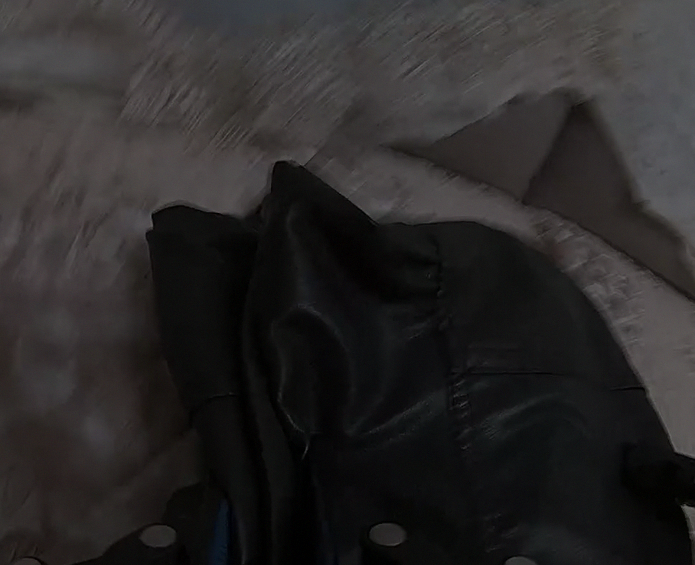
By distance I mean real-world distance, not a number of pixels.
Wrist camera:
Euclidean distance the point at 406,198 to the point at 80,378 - 26.3cm
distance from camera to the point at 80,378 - 13.7cm
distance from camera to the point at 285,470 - 10.1cm
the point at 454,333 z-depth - 13.9cm
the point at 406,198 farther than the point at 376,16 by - 5.7cm
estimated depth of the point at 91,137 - 24.3cm
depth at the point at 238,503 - 9.3cm
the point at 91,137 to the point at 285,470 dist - 25.1cm
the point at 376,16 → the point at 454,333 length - 24.9cm
